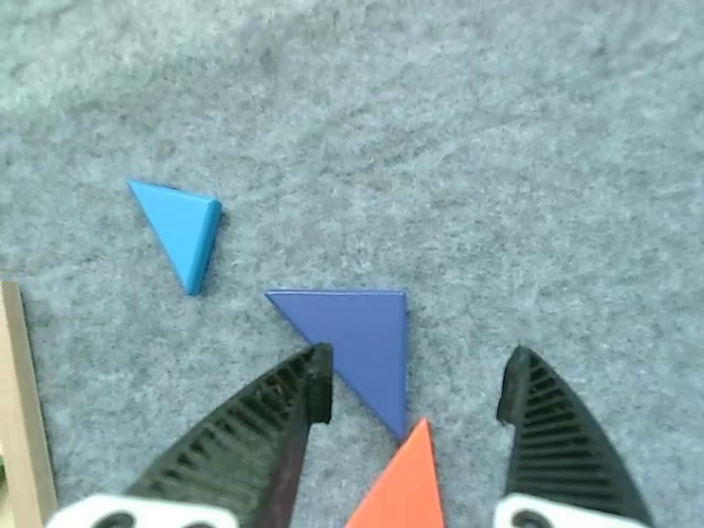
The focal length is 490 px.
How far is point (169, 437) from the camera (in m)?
0.172
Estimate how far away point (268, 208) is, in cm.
17.9
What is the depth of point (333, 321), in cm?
16.1
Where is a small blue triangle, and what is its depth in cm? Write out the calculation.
Pixel: (184, 219)
Edge pixels: (159, 239), (221, 206)
Size in pixels = √((221 - 159)² + (239 - 206)²) = 70 px
True size ≈ 2.4 cm
Distance from the camera = focal length · true size / size in pixels = 490 · 2.4 / 70 = 16.8 cm
